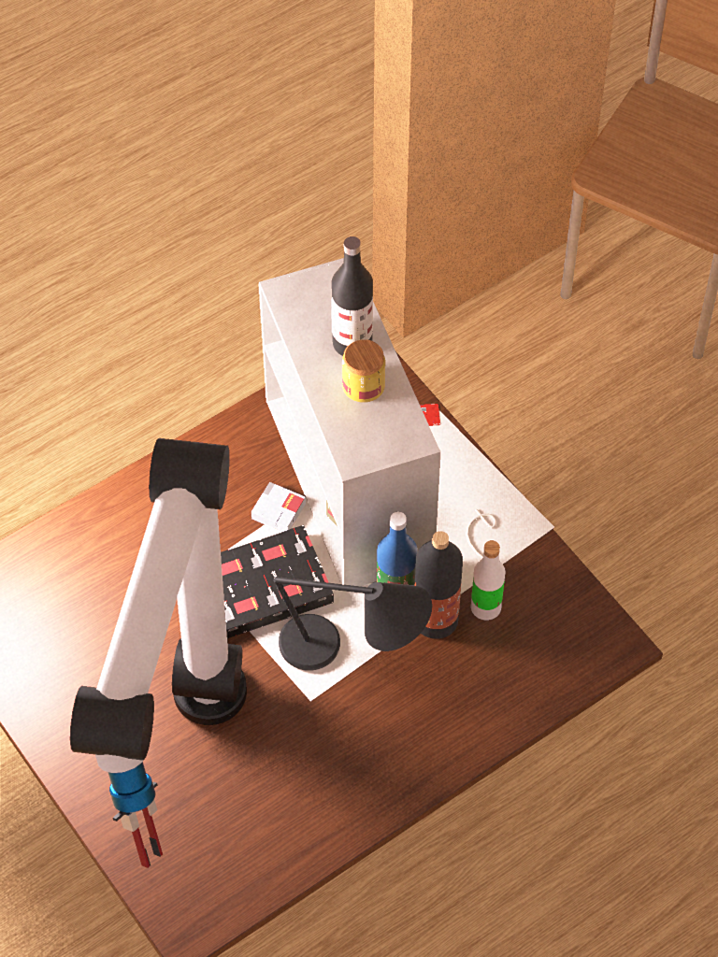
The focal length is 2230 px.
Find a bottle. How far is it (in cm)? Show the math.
Position in the image: (351, 299)
Opposite edges: (332, 296), (372, 296)
Size in pixels = 372 - 332 = 40 px
Physical size ~ 7.3 cm
Depth = focal length * physical size / size in pixels = 2230 * 7.3 / 40 = 407.0 cm
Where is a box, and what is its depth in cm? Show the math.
Position in the image: (278, 507)
Opposite edges: (259, 499), (297, 516)
Size in pixels = sqrt((297 - 259)**2 + (516 - 499)**2) = 42 px
Physical size ~ 8.6 cm
Depth = focal length * physical size / size in pixels = 2230 * 8.6 / 42 = 456.6 cm
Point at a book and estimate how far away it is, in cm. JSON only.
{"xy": [258, 585], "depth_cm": 436.4}
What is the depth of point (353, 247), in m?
3.958
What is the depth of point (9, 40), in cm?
630.2
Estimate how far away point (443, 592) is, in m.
4.185
